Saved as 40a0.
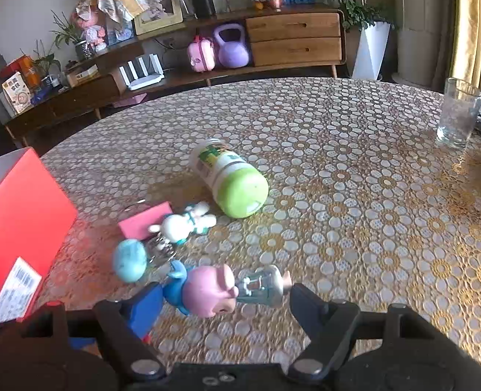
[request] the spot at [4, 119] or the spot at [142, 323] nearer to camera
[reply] spot at [142, 323]
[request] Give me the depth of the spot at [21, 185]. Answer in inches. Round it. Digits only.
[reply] 8
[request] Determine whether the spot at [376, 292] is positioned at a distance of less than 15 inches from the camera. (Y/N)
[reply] Y
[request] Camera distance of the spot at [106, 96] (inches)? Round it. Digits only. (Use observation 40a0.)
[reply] 61
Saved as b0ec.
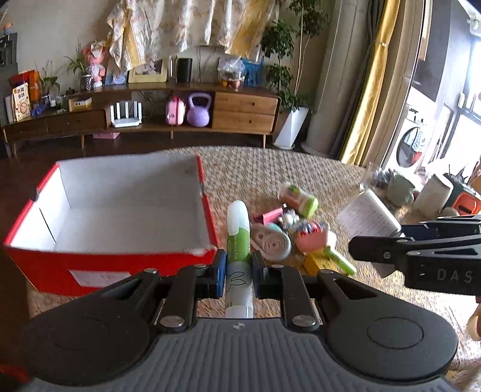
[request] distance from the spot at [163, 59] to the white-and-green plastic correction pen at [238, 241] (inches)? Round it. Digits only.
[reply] 74
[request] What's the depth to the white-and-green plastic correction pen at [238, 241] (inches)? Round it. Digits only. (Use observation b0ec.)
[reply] 6
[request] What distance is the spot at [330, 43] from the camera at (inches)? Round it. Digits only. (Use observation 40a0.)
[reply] 50
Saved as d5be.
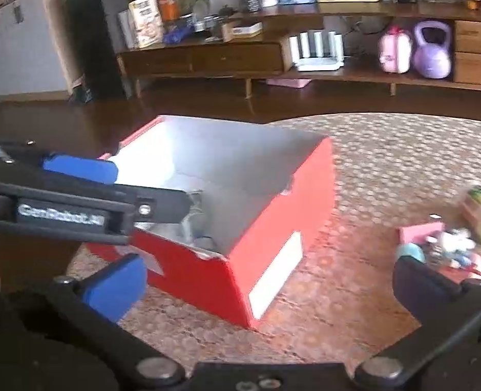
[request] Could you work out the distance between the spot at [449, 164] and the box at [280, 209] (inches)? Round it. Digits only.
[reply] 12
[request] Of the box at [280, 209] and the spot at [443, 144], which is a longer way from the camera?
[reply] spot at [443, 144]
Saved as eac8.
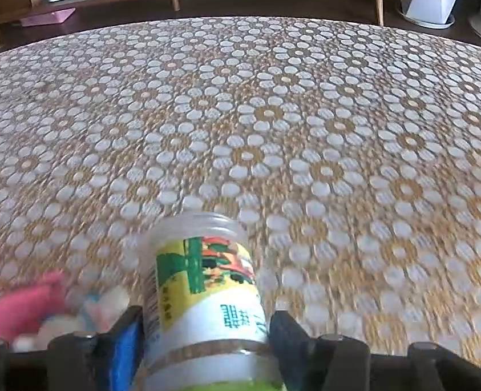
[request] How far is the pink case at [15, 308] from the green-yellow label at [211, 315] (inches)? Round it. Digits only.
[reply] 4
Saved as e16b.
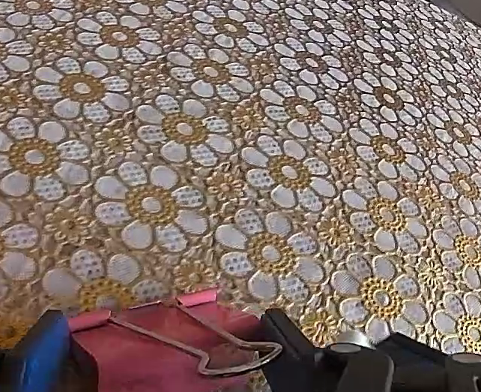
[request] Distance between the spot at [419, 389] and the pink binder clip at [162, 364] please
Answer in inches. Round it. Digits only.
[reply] 3
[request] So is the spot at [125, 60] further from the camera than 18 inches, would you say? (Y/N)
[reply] N
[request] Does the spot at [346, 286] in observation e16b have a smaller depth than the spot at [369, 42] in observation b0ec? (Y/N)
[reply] Y
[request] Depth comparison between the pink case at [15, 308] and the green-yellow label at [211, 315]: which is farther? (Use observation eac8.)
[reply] pink case
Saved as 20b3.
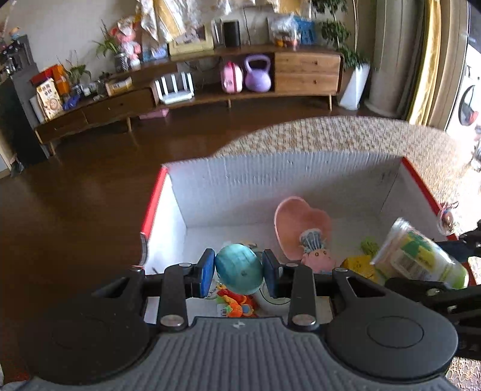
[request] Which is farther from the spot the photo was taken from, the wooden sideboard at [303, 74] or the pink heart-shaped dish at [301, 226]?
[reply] wooden sideboard
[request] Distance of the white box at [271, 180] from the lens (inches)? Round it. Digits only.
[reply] 9
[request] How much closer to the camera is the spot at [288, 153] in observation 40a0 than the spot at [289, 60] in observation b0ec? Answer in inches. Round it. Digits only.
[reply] 51
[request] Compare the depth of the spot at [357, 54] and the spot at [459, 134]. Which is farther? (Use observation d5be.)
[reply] spot at [357, 54]
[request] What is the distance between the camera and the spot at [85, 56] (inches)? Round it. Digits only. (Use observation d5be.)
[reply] 97
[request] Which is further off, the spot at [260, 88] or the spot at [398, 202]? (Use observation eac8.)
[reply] spot at [260, 88]
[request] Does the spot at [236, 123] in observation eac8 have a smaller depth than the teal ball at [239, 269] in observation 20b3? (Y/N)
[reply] N
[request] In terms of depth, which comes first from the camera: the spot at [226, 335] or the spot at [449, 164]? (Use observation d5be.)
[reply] spot at [226, 335]
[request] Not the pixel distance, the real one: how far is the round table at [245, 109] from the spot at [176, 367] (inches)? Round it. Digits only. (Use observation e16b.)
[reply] 6
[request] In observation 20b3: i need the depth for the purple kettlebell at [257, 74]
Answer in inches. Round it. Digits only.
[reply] 53
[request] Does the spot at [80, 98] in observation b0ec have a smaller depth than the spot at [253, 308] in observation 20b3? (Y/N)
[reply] N
